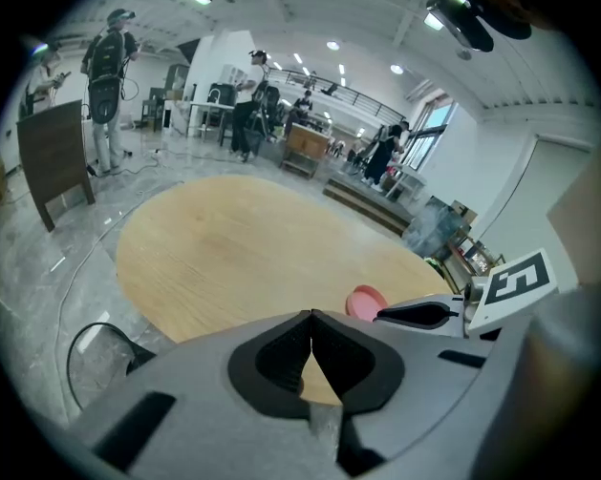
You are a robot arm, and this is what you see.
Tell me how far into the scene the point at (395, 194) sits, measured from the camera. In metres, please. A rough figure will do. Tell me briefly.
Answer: The point at (395, 194) has a depth from the camera of 3.2 m.
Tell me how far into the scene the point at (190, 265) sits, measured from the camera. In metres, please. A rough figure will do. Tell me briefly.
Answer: The point at (190, 265) has a depth from the camera of 0.2 m.
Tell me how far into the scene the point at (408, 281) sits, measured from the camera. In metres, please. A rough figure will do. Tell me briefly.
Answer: The point at (408, 281) has a depth from the camera of 0.3 m.
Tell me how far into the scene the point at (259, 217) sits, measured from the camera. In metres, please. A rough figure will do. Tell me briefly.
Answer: The point at (259, 217) has a depth from the camera of 0.3 m.
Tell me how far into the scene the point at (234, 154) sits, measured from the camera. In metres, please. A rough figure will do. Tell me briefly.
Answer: The point at (234, 154) has a depth from the camera of 2.1 m.
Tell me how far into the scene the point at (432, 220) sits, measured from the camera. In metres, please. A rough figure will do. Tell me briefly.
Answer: The point at (432, 220) has a depth from the camera of 1.4 m.
